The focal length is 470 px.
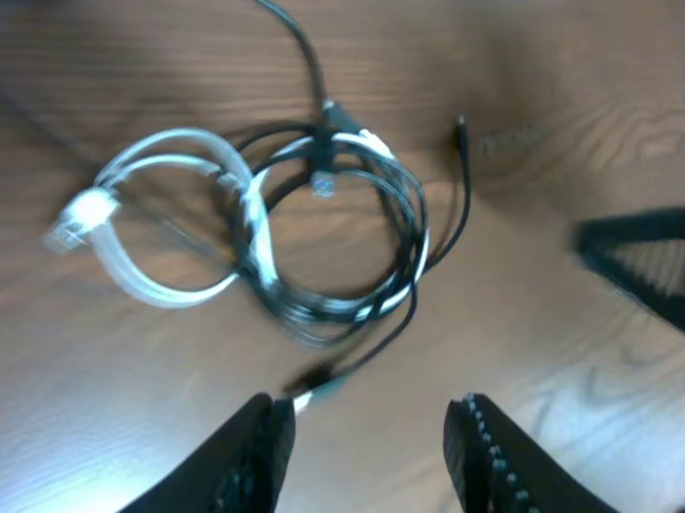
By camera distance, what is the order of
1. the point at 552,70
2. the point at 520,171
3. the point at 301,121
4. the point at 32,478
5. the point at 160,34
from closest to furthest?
the point at 32,478 < the point at 160,34 < the point at 301,121 < the point at 520,171 < the point at 552,70

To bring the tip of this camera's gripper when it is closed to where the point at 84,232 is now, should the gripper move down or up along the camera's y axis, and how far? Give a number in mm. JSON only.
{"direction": "up", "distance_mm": 45}

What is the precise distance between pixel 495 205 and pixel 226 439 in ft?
1.113

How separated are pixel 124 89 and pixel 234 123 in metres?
0.057

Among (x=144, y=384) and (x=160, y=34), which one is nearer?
(x=144, y=384)

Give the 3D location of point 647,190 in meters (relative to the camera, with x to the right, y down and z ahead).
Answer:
(0.350, -0.076, 0.507)

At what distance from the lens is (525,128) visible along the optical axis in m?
0.403

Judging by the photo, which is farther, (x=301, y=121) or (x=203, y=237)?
(x=301, y=121)

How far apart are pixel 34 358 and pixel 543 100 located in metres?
0.429

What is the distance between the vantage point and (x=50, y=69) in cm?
22.5

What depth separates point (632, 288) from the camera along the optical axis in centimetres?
18.9

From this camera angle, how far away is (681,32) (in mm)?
603

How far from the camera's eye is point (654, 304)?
182 mm

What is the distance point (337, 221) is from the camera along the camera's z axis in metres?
0.296

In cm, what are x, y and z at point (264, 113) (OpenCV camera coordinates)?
(-4.6, -8.5, 27.8)

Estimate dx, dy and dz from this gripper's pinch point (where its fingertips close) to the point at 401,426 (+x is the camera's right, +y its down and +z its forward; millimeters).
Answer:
(35, 79, 210)

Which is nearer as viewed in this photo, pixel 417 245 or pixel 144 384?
pixel 144 384

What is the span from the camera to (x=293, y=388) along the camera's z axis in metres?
0.270

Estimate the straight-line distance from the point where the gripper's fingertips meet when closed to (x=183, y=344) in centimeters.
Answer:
17.1

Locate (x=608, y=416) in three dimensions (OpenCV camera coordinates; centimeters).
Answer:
(25.6, 15.4, 42.7)

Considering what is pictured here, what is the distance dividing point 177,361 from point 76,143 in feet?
0.381

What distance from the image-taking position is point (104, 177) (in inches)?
9.07

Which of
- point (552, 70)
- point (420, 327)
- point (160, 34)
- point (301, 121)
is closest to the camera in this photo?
point (160, 34)

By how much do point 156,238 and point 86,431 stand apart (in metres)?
0.095

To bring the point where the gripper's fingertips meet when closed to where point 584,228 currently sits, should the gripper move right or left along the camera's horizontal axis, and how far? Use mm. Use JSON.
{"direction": "right", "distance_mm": 106}

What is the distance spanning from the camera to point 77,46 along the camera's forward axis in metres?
0.232

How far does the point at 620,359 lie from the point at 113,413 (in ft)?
1.462
